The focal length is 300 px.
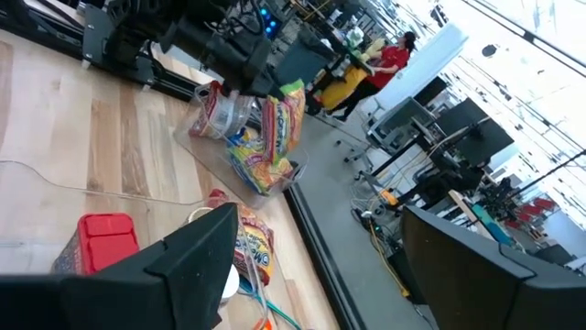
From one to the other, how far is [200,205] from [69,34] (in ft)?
1.302

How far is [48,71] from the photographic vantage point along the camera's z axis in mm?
474

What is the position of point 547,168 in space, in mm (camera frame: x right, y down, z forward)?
(2816, 19, 3265)

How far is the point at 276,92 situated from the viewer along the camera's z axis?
0.530 meters

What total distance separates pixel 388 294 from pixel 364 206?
1077 millimetres

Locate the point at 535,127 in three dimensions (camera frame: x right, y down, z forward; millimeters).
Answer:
(2842, -452, 3458)

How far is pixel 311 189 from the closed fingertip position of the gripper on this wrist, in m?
2.744

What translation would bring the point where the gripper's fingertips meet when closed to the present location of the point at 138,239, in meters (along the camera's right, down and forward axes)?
(-0.215, 0.078, 0.282)

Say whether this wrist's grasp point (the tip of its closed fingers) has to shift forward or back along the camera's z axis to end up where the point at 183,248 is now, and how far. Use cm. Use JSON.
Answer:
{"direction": "back", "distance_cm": 4.0}

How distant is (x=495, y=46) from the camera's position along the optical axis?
13.320ft

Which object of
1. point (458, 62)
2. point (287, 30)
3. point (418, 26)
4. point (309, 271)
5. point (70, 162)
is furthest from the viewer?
point (287, 30)

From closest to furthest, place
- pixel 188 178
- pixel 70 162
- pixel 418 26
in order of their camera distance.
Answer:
pixel 70 162
pixel 188 178
pixel 418 26

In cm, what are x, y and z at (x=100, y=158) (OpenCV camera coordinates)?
(-28.3, -1.2, 43.3)

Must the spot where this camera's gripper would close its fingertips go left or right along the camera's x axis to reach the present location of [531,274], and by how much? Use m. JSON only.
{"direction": "right", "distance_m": 0.038}

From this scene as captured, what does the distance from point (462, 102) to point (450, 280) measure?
369.8cm

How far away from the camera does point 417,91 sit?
465.9 cm

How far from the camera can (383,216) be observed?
342.8 centimetres

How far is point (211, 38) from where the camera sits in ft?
1.480

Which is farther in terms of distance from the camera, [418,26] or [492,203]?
[418,26]

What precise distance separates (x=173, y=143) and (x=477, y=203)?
3242 millimetres

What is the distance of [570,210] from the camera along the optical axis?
9.713 ft

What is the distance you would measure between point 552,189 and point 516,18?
2171 mm

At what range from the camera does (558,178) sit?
3.065 metres

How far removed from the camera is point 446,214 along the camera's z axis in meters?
2.979

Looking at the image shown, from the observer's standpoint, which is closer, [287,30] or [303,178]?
[303,178]

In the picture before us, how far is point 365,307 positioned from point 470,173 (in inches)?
75.13

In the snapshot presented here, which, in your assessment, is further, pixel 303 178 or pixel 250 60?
pixel 303 178
